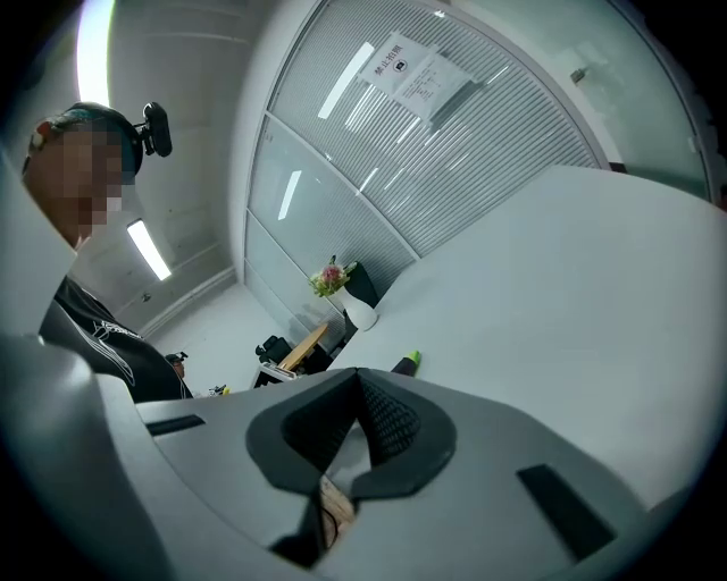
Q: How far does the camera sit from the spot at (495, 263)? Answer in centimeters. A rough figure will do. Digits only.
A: 36
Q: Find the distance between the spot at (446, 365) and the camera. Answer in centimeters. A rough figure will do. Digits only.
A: 26
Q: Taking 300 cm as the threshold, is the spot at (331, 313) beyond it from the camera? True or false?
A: false
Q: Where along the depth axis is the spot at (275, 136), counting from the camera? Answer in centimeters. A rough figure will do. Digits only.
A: 104
